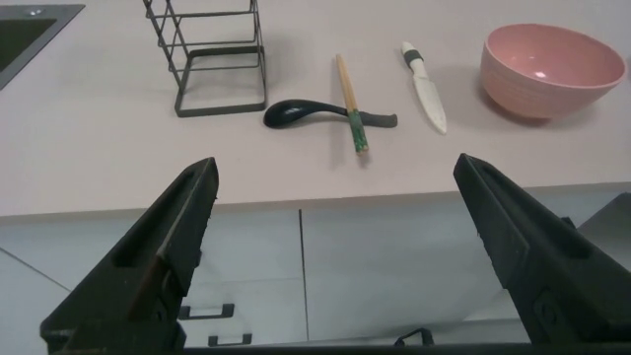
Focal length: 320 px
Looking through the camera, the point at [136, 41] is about 54.9 cm away.
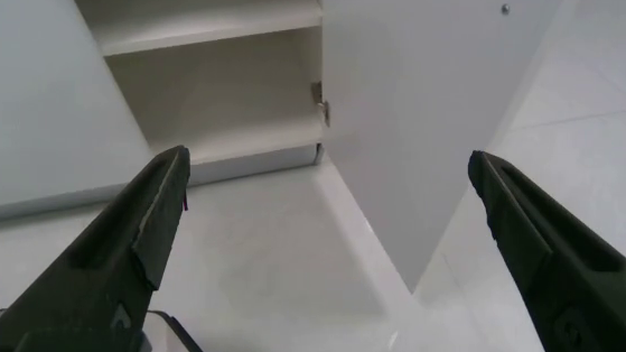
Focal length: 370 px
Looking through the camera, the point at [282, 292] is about 75.6 cm away.
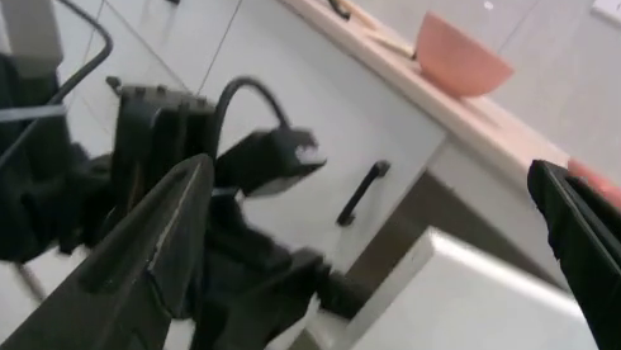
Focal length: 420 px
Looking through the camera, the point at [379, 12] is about 115.7 cm away.
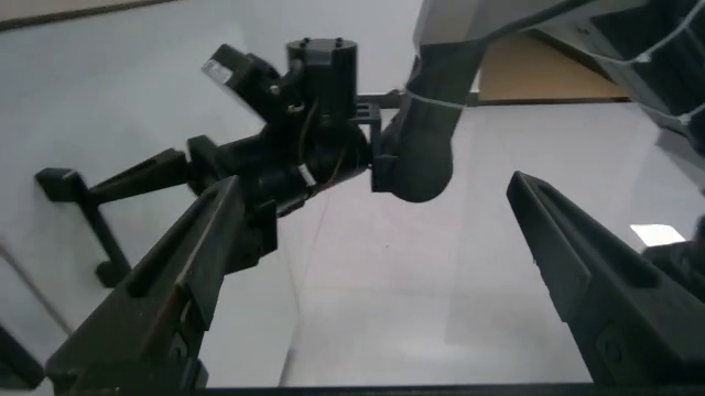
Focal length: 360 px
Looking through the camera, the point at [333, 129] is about 27.3 cm away.
